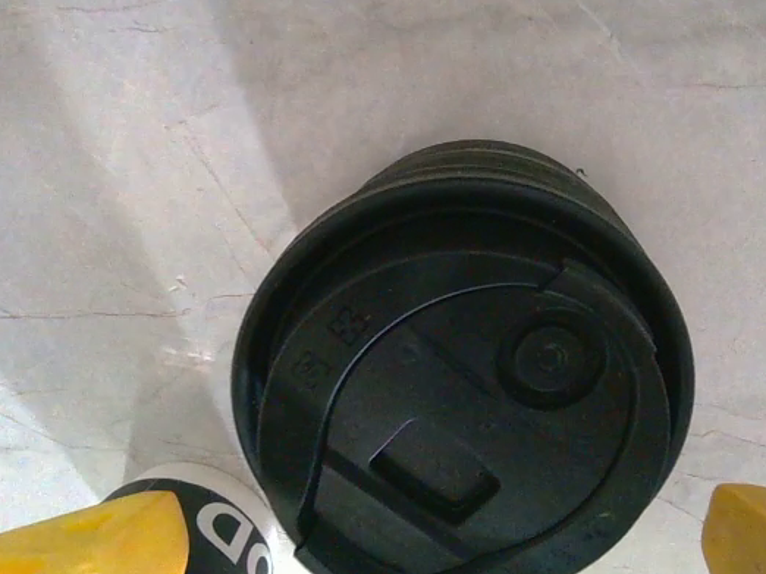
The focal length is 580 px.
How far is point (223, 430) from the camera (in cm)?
19.7
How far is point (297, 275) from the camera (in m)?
0.105
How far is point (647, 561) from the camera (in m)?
0.200
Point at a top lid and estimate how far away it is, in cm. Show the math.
Position in the image: (461, 391)
Edge pixels: (276, 513), (646, 257)
Size in pixels = sqrt((646 - 276)**2 + (513 - 257)**2) = 450 px
True size ~ 8.1 cm
Distance from the camera = focal length * true size / size in pixels = 580 * 8.1 / 450 = 10.4 cm
